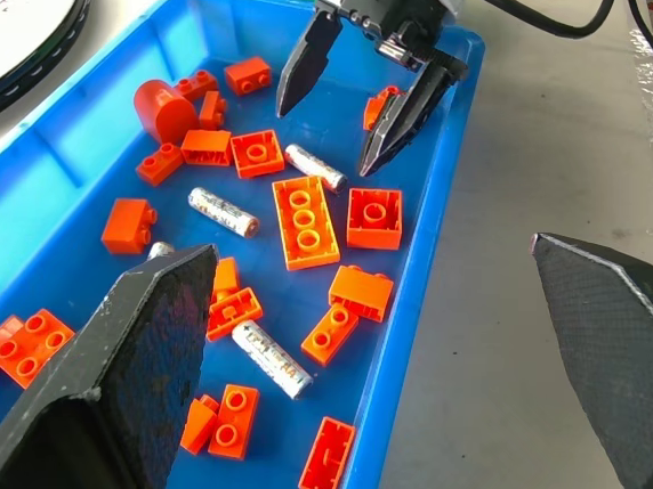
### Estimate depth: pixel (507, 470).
Close to 20.5 cm.

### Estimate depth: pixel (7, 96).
Close to 34.1 cm.

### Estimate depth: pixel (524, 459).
Close to 20.7 cm.

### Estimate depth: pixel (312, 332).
Close to 22.6 cm.

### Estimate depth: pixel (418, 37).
Close to 23.4 cm.

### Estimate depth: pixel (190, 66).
Close to 35.4 cm.

